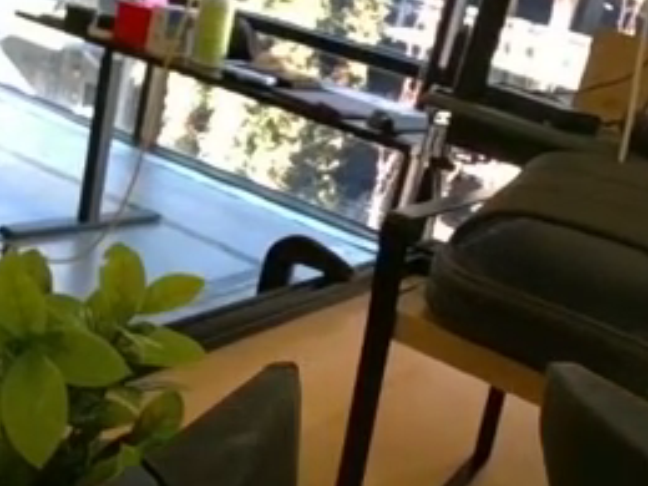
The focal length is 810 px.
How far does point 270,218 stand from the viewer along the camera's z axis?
377.4 centimetres

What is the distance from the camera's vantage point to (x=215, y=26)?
2.87 metres

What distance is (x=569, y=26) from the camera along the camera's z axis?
9.394 ft

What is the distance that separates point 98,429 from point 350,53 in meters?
3.36

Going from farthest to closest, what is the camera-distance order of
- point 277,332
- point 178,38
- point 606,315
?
point 178,38
point 277,332
point 606,315

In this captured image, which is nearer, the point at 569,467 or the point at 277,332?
the point at 569,467

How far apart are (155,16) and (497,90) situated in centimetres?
176.3

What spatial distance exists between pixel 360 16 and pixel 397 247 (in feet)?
10.81

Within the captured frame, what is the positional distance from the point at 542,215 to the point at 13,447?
0.642 ft

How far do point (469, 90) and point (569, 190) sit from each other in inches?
43.05

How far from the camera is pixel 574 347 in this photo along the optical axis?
275mm

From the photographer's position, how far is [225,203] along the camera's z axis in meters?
3.86

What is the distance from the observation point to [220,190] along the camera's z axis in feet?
13.01

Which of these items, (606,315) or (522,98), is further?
(522,98)

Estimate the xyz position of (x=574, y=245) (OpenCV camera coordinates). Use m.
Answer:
(0.091, 0.001, 0.289)

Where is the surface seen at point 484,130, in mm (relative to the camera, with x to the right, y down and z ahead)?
(268, -186, 1336)

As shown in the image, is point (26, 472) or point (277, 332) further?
point (277, 332)

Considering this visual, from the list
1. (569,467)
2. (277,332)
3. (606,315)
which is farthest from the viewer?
(277,332)

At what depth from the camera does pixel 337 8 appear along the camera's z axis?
11.444ft

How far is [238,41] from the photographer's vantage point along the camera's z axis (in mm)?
3100

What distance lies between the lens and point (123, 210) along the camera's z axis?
3574 millimetres

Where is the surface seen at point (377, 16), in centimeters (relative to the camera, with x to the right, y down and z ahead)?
(22.9, -95.5, 341.7)

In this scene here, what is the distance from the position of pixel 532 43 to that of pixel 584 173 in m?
2.77
